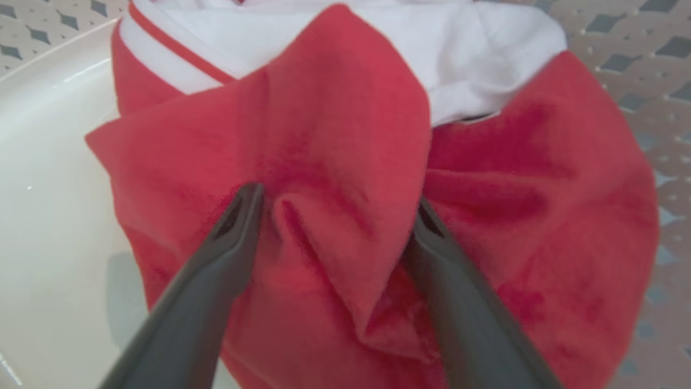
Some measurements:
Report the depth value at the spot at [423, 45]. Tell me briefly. The distance between the lens and the spot at [423, 45] is 106 millimetres.
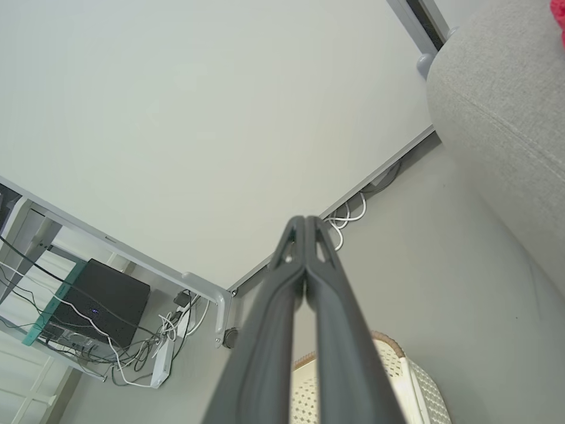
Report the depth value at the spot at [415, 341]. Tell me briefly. The distance between the lens and the spot at [415, 341] is 522 millimetres.
